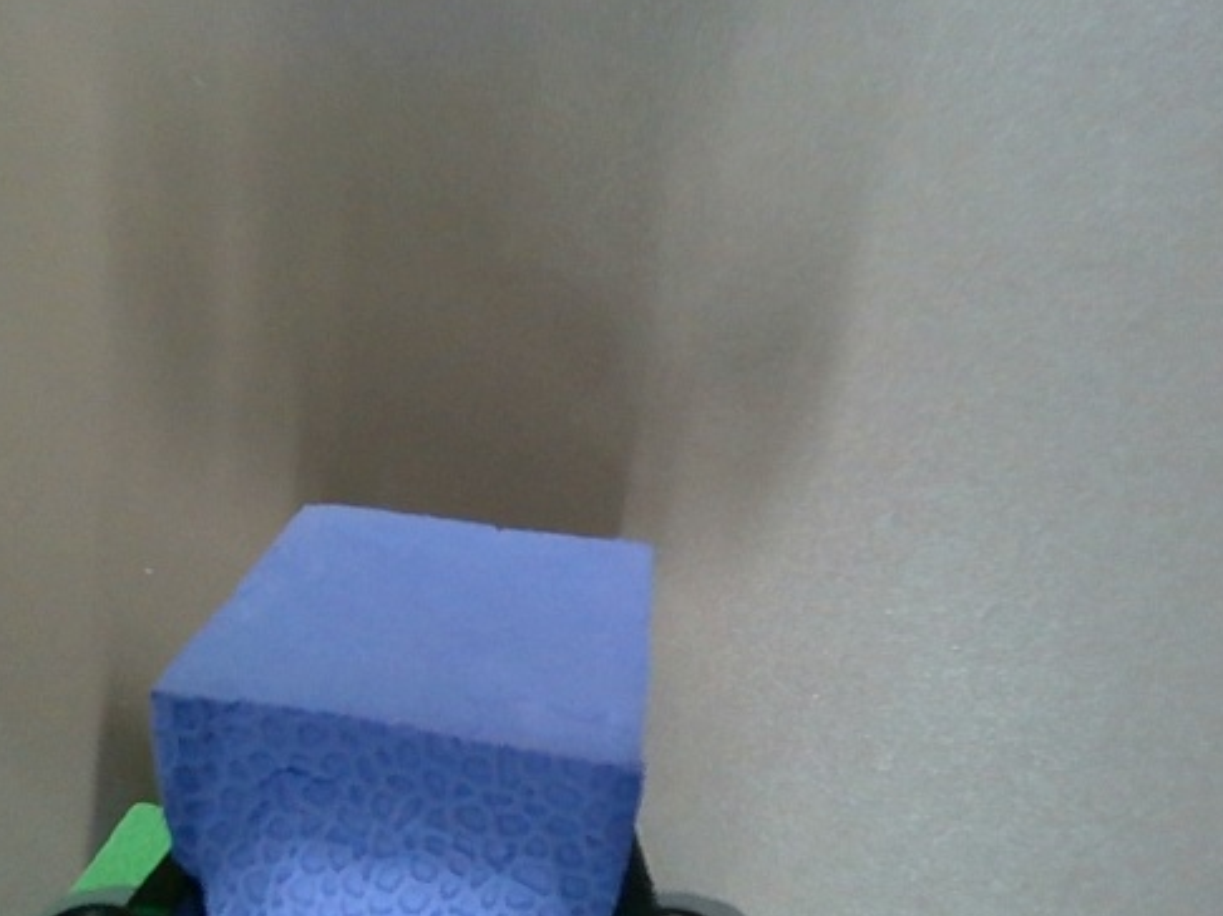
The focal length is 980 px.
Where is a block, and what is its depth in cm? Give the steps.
Location: (401, 726)
Edges: (159, 774), (631, 832)
Span in pixels = sqrt((631 - 159)**2 + (832 - 774)**2) = 476 px
True span ~ 5.7 cm
Depth = focal length * true span / span in pixels = 980 * 5.7 / 476 = 11.7 cm
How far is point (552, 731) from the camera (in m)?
0.114
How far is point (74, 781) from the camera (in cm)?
24.8
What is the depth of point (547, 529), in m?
0.200
